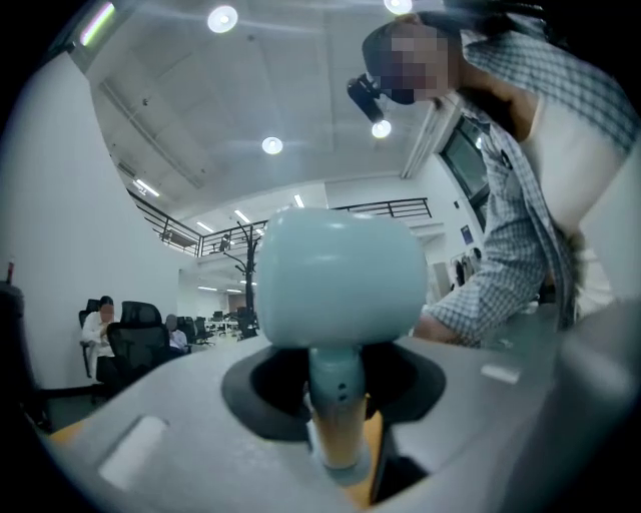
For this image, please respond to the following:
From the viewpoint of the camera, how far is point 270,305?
6.5 centimetres

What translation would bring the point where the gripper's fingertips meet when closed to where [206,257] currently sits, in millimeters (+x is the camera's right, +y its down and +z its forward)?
(-3307, 14, 3484)

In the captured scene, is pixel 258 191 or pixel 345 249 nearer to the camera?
pixel 345 249

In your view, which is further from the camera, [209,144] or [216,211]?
[216,211]

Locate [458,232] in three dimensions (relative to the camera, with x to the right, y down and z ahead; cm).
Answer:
(330.7, -53.9, 301.5)

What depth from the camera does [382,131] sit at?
9.436ft

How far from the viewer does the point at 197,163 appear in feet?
11.07

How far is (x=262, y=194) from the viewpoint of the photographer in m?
4.36

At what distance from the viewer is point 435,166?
3.17 meters

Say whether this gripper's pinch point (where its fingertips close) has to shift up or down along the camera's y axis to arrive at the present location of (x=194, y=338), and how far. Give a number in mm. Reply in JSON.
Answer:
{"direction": "down", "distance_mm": 2359}

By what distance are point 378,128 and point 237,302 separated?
6979mm

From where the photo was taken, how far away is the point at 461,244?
2.97 metres

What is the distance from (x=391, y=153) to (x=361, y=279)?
5.66 m

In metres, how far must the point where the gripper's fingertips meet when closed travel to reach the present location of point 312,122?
4.64

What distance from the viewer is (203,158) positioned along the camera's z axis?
3307 millimetres

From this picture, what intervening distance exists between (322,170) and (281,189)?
1334mm

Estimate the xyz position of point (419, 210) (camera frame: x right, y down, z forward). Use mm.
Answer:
(2755, -1282, 3916)

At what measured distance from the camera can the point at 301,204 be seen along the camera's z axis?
5.66 metres

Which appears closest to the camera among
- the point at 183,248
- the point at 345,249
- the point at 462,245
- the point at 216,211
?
the point at 345,249

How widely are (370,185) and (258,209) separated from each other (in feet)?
13.72

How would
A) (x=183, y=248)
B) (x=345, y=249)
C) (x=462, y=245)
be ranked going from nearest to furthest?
(x=345, y=249) < (x=462, y=245) < (x=183, y=248)

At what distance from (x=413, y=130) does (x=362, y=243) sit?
5.12 metres

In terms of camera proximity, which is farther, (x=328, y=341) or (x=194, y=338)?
(x=194, y=338)

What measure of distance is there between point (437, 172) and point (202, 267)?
6966mm

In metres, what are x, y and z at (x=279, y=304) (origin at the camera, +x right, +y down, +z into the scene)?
(-0.020, 0.022, 0.064)

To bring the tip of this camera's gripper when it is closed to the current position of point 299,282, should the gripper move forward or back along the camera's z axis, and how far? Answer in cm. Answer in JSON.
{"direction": "back", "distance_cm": 4.7}

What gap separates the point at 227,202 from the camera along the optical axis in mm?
4266
